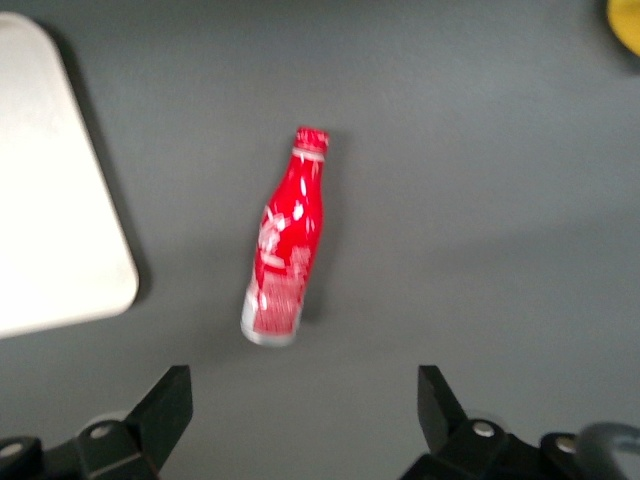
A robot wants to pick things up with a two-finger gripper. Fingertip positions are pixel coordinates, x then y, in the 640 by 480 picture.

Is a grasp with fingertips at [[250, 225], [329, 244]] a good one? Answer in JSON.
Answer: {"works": true}

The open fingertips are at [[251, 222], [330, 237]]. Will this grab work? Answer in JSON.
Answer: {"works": true}

